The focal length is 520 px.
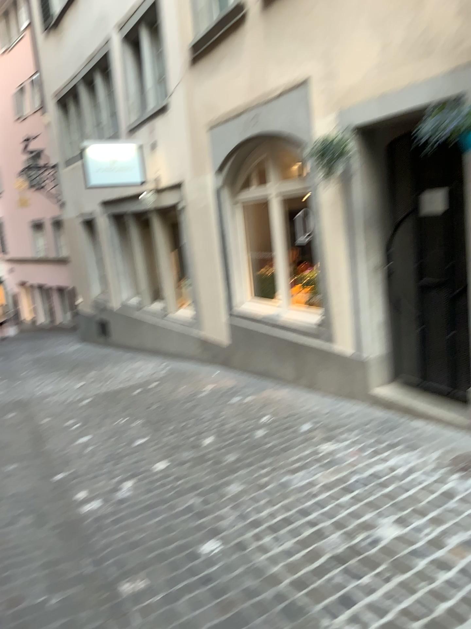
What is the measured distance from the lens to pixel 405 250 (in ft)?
12.9

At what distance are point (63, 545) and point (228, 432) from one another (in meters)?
1.59

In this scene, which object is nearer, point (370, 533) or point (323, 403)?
point (370, 533)

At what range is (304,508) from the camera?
9.16 ft

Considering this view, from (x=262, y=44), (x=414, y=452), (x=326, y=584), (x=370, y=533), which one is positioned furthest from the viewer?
(x=262, y=44)

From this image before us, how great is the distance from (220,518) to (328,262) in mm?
2361

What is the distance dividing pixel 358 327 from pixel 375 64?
6.28 feet

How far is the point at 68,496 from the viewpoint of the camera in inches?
136

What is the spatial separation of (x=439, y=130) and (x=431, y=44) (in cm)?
51

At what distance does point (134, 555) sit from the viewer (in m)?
2.64

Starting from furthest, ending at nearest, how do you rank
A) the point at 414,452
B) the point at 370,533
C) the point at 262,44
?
the point at 262,44 > the point at 414,452 > the point at 370,533

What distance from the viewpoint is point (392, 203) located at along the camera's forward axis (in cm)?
391

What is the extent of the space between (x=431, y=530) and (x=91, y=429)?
3239mm

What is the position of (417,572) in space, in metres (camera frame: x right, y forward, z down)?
(0.75, 2.16, 1.08)

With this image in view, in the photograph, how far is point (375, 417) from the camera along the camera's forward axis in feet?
12.6

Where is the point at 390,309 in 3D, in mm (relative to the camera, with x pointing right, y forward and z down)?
(1221, 4141, -24)

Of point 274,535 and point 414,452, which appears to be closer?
point 274,535

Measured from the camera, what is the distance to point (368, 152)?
3.95 m

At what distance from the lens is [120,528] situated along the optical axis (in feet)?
9.64

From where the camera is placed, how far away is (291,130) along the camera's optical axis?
4586 millimetres

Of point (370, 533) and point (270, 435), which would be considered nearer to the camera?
point (370, 533)

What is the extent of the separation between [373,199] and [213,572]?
9.28ft

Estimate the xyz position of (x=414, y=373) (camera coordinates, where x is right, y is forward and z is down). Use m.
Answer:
(1.41, 4.11, 0.48)
